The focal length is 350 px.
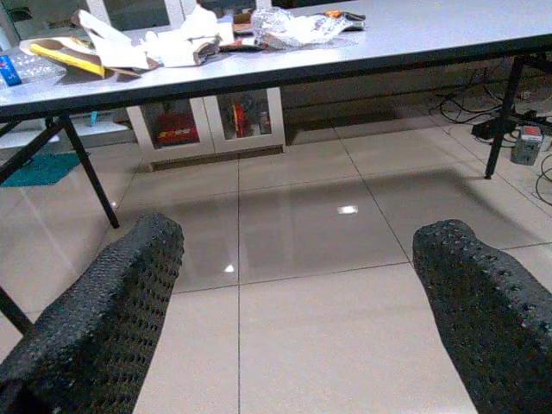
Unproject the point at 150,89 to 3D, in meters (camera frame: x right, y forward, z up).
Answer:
(-0.194, 0.543, 0.175)

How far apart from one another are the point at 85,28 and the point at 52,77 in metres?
0.126

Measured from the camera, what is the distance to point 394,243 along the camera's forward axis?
1171 millimetres

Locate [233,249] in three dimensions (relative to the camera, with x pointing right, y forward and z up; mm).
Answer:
(-149, 1235, -166)

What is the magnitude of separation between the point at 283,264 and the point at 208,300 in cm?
26.4

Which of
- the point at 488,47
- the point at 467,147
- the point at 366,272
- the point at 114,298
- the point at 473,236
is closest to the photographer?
the point at 114,298

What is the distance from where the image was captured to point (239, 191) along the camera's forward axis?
1521 millimetres

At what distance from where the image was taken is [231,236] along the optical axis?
1.290 m

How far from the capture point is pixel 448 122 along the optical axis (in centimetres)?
179.6

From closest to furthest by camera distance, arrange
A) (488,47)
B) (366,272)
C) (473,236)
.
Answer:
(473,236) < (488,47) < (366,272)

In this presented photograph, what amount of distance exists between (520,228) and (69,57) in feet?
4.375

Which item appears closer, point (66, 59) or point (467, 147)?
point (66, 59)

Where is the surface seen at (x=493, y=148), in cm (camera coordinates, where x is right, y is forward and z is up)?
(83.2, 133.1, 20.4)

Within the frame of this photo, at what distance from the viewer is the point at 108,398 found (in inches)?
2.51

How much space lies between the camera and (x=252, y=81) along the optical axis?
1.775ft

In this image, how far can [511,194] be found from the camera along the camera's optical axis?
130.5cm

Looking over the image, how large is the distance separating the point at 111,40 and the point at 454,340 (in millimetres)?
671

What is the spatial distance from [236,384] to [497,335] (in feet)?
2.972

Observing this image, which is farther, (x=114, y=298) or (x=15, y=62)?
(x=15, y=62)

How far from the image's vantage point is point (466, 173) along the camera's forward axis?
4.702ft

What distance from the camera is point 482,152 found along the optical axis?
1546 mm

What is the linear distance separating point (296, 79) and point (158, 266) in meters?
0.520

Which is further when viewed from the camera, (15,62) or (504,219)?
(504,219)
